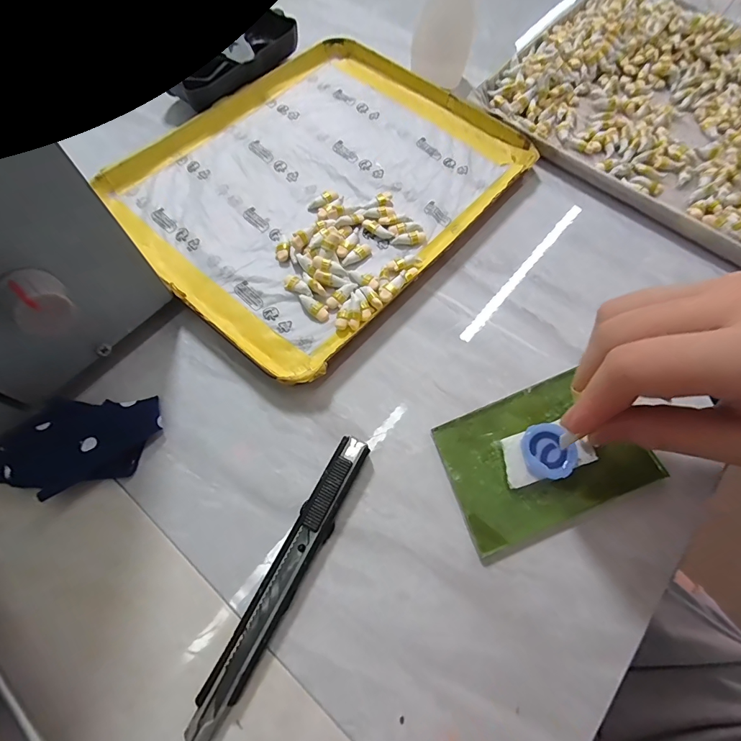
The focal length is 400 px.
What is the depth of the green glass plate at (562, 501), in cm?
20.5
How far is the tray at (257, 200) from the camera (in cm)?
27.1
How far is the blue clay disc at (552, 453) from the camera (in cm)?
20.1
